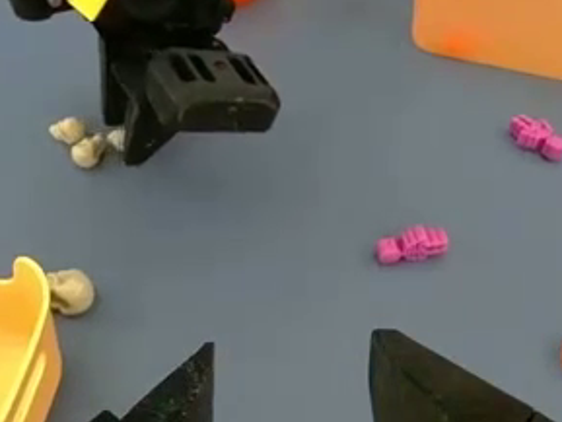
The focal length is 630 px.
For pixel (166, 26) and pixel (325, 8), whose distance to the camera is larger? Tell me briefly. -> Pixel (325, 8), I'd say.
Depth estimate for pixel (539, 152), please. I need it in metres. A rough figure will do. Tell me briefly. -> About 0.38 meters from the camera.
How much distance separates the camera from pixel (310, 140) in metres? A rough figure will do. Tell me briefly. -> Approximately 0.38 meters.
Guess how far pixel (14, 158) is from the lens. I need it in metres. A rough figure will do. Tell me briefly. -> About 0.37 meters.
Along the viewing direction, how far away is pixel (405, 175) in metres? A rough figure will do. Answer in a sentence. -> It's 0.37 meters away.
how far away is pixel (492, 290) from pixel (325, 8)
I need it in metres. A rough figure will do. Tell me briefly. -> About 0.26 meters apart.
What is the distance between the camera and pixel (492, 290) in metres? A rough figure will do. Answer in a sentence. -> It's roughly 0.32 meters from the lens.
